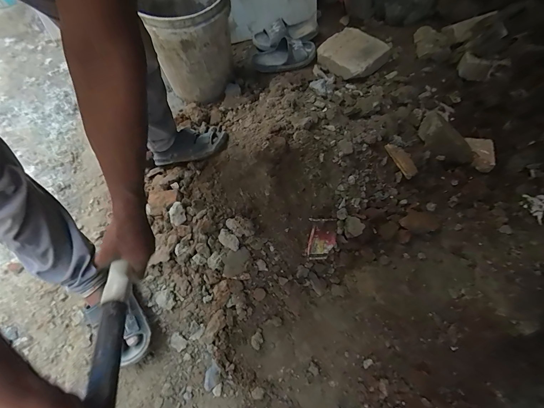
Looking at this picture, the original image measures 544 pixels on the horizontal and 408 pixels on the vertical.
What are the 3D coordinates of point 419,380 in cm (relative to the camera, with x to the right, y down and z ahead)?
(36.8, 44.0, 70.3)

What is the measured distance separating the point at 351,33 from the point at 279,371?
1226 mm

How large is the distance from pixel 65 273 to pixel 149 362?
0.907 feet

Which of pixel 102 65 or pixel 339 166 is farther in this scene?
pixel 339 166

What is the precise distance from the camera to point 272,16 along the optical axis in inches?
47.49

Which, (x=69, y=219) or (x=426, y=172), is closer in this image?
(x=69, y=219)

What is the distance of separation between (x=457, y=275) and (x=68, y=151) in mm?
1410

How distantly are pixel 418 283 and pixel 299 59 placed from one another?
945 millimetres

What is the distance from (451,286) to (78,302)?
103.9cm

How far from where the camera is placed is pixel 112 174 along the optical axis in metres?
0.37

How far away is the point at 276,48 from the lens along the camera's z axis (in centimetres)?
119.0

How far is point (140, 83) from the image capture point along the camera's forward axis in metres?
0.32

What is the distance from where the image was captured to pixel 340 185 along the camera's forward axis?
0.75 m

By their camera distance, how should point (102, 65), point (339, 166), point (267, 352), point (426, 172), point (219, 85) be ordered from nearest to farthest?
point (102, 65) < point (267, 352) < point (339, 166) < point (426, 172) < point (219, 85)

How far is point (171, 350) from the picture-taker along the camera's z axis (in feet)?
2.18

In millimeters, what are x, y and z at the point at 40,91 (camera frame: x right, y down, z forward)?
(-1055, -515, 1286)

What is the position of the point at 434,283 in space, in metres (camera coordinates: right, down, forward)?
(0.433, 0.212, 0.752)

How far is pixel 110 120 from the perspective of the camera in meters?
0.32

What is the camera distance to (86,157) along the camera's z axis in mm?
1076

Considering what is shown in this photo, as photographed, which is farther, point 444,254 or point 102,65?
point 444,254

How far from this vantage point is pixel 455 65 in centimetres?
112.9

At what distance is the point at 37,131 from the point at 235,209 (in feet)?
3.40

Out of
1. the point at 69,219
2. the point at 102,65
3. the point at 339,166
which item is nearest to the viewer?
the point at 102,65
